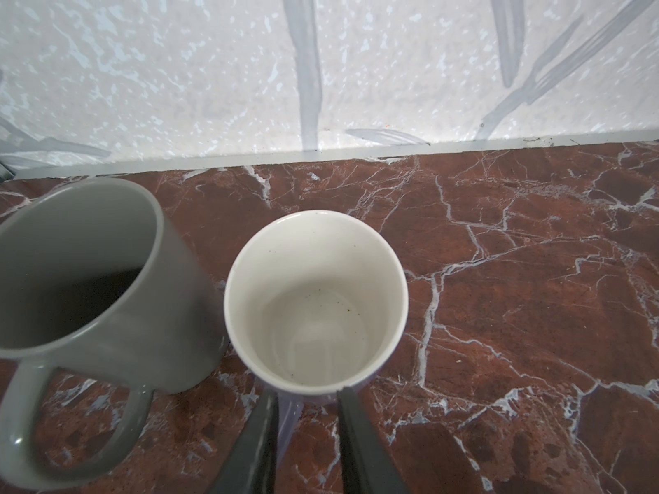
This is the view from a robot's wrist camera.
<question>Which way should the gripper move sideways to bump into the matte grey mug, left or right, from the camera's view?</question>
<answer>Left.</answer>
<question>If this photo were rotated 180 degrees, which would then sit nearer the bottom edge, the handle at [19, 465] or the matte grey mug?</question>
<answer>The matte grey mug.</answer>
